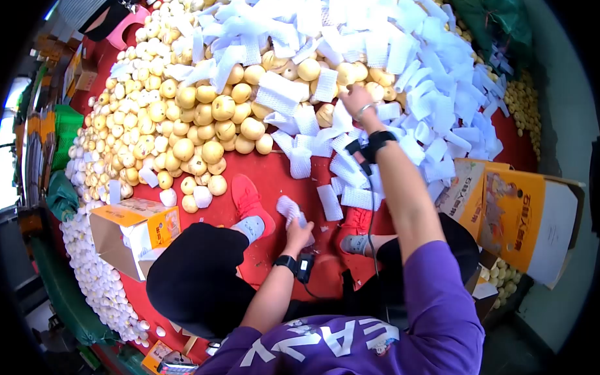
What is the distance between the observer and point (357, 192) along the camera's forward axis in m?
0.591

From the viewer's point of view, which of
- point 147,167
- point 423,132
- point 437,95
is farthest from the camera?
point 147,167

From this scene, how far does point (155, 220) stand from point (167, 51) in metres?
0.655

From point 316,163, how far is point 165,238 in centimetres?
60.4

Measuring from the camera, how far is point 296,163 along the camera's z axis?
568 mm

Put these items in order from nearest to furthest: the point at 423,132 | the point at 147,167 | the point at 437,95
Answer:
the point at 437,95 → the point at 423,132 → the point at 147,167

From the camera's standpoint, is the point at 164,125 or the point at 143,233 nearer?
the point at 143,233

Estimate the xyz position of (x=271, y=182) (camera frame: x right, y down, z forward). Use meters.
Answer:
(-0.097, -0.018, 0.666)

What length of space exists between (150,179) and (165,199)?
4.61 inches

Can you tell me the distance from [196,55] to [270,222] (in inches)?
23.14

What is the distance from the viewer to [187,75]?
448 millimetres

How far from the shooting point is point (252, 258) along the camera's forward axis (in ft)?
2.304

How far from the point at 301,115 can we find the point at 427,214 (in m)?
0.435

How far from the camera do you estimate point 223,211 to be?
67.9 centimetres

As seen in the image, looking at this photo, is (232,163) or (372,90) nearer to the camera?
(372,90)

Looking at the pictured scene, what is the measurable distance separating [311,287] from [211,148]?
19.22 inches

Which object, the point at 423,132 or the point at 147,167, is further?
the point at 147,167

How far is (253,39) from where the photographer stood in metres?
0.413

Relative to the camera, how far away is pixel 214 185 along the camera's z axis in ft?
2.060

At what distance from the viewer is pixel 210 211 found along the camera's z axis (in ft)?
2.210

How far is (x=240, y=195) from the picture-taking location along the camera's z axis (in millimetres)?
621

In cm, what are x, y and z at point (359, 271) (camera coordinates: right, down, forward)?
(23.3, 32.8, 70.5)

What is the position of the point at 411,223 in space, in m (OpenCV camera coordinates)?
(0.172, 0.056, 0.270)
